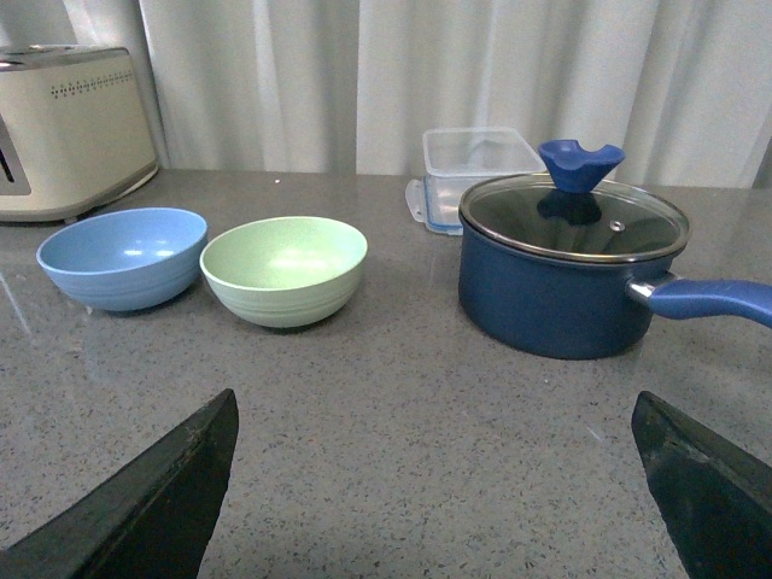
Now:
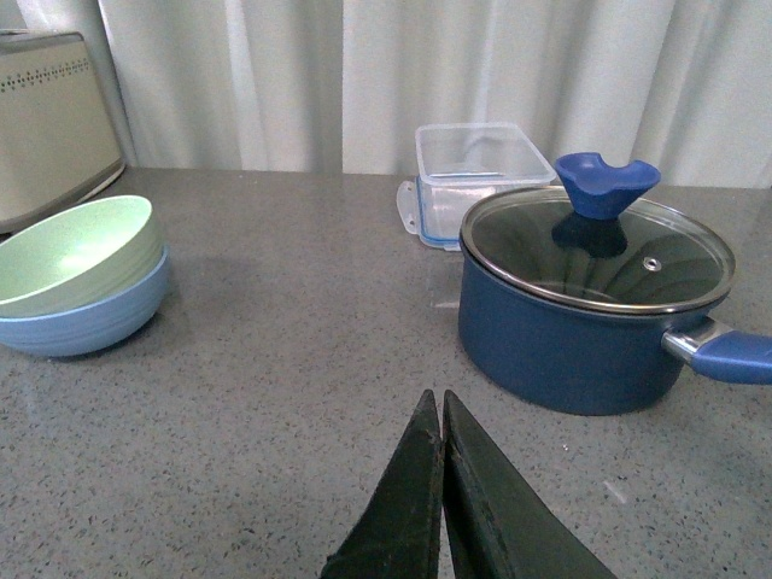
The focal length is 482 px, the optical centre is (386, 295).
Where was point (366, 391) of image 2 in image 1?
[378, 340]
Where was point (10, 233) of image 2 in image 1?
[63, 220]
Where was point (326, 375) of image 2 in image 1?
[344, 329]
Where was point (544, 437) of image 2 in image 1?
[530, 374]
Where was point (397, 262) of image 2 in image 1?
[405, 245]
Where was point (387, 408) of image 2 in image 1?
[397, 352]
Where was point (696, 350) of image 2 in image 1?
[652, 292]
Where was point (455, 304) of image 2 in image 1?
[456, 276]
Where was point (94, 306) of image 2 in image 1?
[151, 265]
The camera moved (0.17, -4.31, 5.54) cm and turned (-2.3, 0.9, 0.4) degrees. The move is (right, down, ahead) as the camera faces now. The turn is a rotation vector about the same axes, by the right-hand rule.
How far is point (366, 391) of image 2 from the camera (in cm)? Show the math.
In image 1: (378, 340)
Lens distortion: small
Without the rotation = (378, 340) rotated by (2.3, -0.9, -0.4) degrees = (371, 321)
Parallax in y = 321 - 391 = -70 px
Pixels from centre = 321 - 295 = 26 px
Depth = (focal length * move down - pixels from centre * move ahead) / parallax = (482 * (-4.31) - 26 * 5.54) / (-70) = (-2077.42 - 144.04) / (-70) = -2221.46 / (-70) = 31.7 cm
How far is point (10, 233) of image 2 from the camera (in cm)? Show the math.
In image 1: (63, 220)
Lens distortion: small
Without the rotation = (63, 220) rotated by (2.3, -0.9, -0.4) degrees = (49, 201)
Parallax in x = 49 - 10 = 39 px
Pixels from centre = 49 - 386 = -337 px
Depth = (focal length * move right - pixels from centre * move ahead) / parallax = (482 * 0.17 - (-337) * 5.54) / 39 = (81.94 - (-1866.98)) / 39 = 1948.92 / 39 = 50.0 cm
